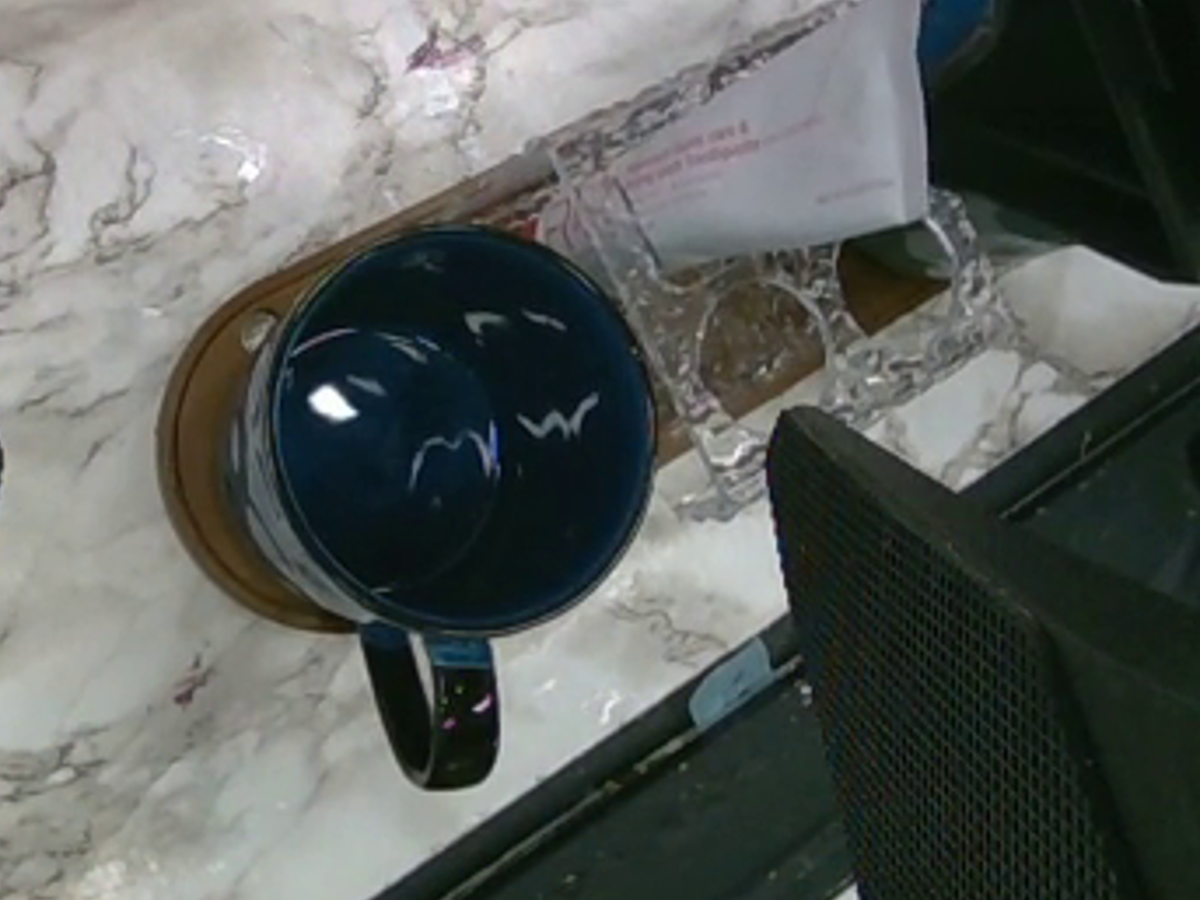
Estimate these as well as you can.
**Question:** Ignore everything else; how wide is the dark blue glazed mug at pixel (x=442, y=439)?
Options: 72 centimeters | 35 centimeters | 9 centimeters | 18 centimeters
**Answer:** 9 centimeters

